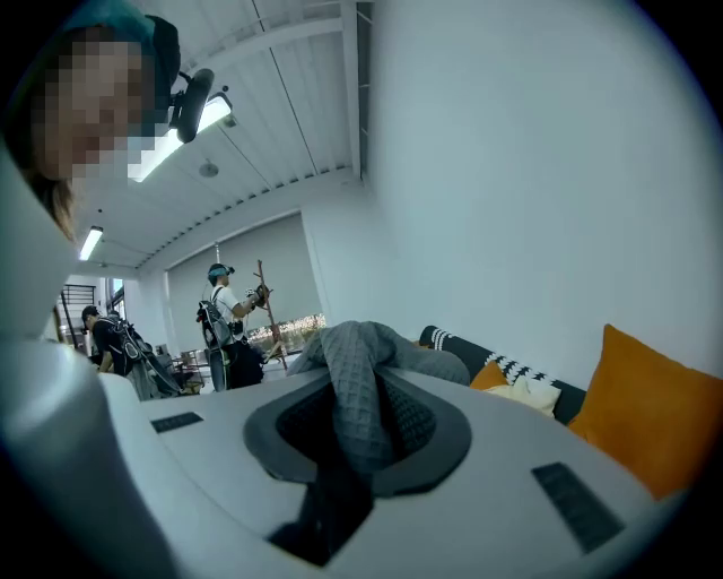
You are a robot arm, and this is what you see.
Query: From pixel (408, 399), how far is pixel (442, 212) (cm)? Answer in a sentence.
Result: The actual distance between pixel (408, 399) and pixel (442, 212) is close to 93.6 centimetres.
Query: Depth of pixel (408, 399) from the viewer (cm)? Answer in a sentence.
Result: In this image, the depth of pixel (408, 399) is roughly 7.1 centimetres.
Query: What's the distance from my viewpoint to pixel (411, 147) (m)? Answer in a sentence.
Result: From the viewpoint of this photo, pixel (411, 147) is 0.861 metres away.
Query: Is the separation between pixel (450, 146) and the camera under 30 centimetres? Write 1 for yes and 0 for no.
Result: 0
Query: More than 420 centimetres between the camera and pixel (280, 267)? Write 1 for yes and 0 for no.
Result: 0
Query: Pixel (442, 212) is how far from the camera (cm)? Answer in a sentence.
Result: The camera sees pixel (442, 212) at a depth of 80.3 centimetres.
